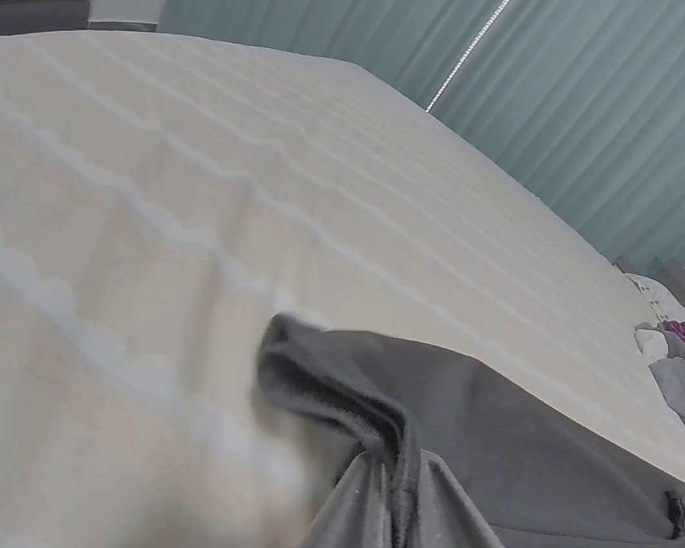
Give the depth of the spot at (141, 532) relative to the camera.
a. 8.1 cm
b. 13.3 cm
a.
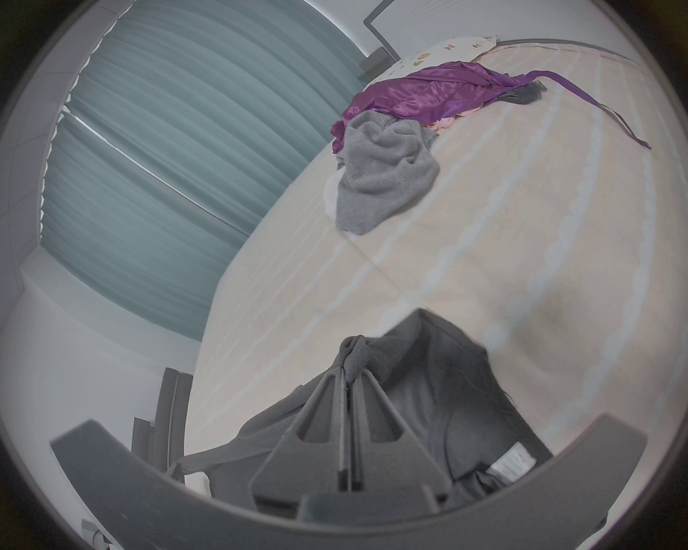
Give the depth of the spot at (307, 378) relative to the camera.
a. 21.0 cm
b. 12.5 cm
a.
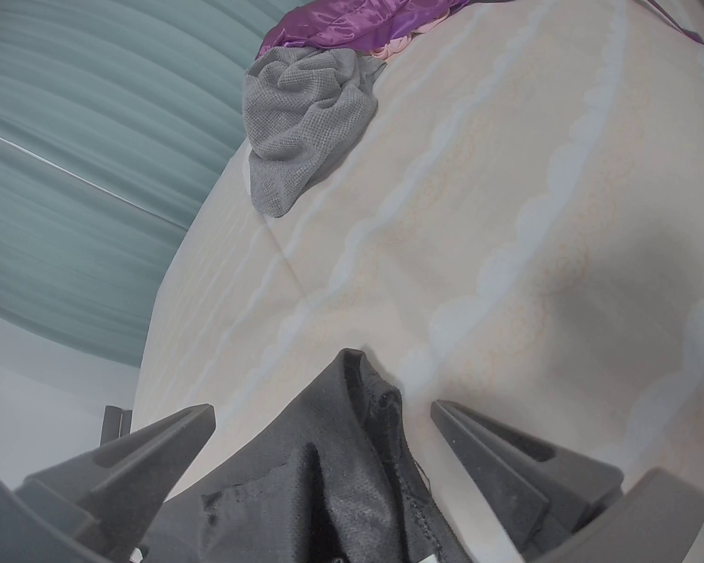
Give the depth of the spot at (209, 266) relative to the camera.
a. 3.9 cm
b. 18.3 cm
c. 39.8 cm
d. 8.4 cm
c.
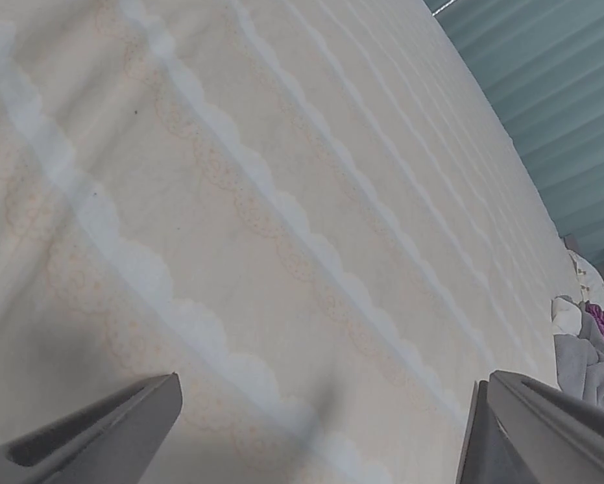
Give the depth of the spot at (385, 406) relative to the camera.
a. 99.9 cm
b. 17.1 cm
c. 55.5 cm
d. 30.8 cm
b.
